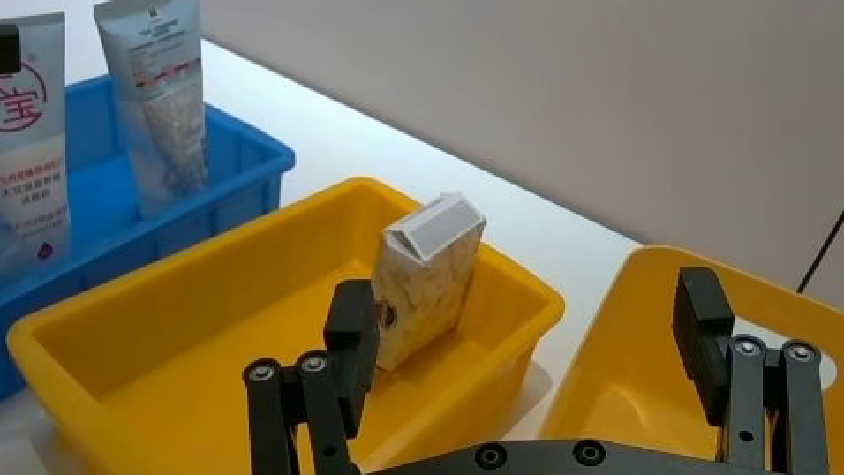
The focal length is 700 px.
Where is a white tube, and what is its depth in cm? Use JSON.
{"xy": [149, 29], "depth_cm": 39.1}
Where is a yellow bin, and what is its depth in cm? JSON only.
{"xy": [133, 364], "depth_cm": 38.4}
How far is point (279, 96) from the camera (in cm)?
71.2
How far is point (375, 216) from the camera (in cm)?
49.5
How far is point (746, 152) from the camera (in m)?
0.54
